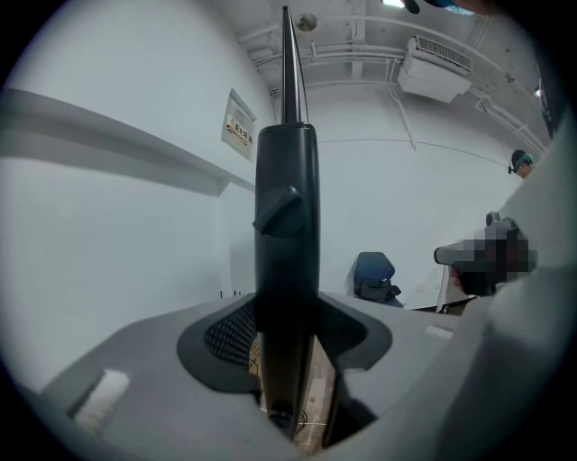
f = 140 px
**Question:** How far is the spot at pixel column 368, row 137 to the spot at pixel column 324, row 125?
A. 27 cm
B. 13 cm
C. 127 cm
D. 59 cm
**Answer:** D.

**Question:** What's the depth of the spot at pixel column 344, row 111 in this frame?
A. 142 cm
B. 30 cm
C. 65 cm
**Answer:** A.

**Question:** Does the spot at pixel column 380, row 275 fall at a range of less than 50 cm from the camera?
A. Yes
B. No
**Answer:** B.

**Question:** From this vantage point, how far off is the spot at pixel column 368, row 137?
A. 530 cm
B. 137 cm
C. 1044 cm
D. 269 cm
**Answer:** B.

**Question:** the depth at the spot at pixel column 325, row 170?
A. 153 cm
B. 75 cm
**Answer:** A.

